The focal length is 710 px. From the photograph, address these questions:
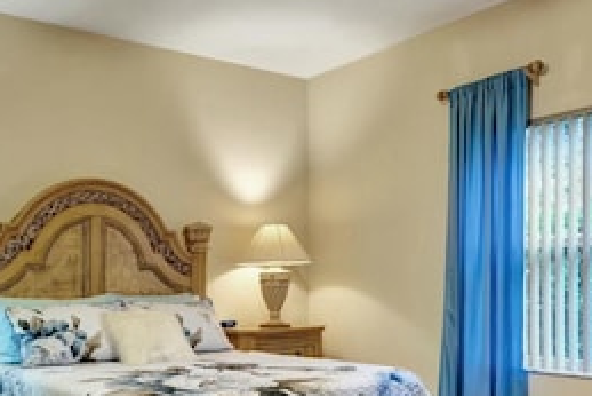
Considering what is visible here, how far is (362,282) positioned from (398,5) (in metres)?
1.92

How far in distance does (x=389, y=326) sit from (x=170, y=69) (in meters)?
2.34

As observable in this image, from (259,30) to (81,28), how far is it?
1.13 m

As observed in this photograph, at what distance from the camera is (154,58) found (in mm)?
4899

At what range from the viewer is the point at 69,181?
14.1ft

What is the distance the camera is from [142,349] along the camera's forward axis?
3.61 m

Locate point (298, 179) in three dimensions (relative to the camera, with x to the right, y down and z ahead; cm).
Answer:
(0, -13, 565)

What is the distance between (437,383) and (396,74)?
6.94 ft

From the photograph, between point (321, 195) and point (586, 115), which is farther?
point (321, 195)

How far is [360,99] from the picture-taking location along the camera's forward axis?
5.35m

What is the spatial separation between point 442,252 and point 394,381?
1737 mm

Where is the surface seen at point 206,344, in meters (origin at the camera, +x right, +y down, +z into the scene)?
(-0.54, 0.88, 4.13)

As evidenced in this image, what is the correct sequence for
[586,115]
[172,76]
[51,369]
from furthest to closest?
1. [172,76]
2. [586,115]
3. [51,369]

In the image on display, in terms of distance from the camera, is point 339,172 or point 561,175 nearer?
point 561,175

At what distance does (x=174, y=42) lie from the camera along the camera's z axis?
4855 millimetres

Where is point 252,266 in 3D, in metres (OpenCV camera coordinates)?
(-0.34, 0.52, 5.24)

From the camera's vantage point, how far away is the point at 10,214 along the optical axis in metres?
4.16

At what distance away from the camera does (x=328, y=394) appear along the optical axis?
9.13ft

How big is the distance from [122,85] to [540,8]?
259 centimetres

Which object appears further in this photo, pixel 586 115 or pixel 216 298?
pixel 216 298

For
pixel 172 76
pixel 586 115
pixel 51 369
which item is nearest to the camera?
pixel 51 369

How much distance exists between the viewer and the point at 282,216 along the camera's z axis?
5523 mm

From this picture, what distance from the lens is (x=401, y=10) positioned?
4459mm
